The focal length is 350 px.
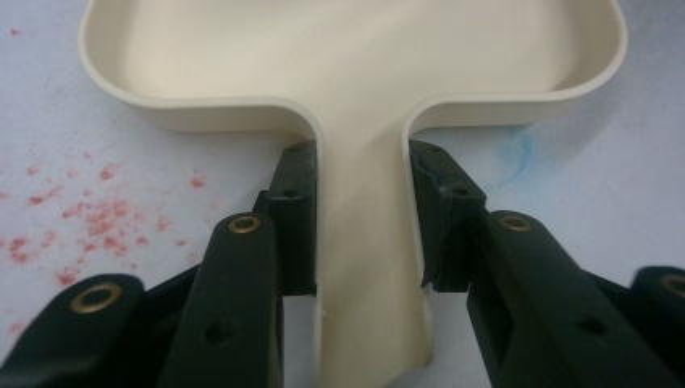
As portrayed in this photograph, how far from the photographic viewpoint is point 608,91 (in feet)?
0.43

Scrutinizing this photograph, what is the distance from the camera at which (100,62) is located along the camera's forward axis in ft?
0.34

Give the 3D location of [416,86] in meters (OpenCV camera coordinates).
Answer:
(0.025, -0.038, 0.122)

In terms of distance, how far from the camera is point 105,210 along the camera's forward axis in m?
0.12

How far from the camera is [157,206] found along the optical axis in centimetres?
12.0

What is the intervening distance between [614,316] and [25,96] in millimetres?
187

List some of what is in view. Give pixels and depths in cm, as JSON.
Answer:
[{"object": "cream dustpan-shaped tray", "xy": [356, 73], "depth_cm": 12.4}]

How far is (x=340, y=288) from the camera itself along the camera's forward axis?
10.1 cm

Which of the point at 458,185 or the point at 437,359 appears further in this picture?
the point at 437,359

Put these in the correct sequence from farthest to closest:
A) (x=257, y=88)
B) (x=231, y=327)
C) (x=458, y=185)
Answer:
(x=257, y=88) > (x=458, y=185) > (x=231, y=327)

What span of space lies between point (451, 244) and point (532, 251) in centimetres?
1.7

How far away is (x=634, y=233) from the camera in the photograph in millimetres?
118

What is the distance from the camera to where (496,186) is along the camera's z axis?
12.2 centimetres

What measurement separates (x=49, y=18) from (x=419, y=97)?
0.15 metres

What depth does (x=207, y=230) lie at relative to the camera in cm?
11.8

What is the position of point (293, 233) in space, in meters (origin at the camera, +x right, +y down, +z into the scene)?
(-0.010, 0.008, 0.073)

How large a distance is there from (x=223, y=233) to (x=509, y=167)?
102 millimetres

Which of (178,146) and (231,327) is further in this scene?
(178,146)
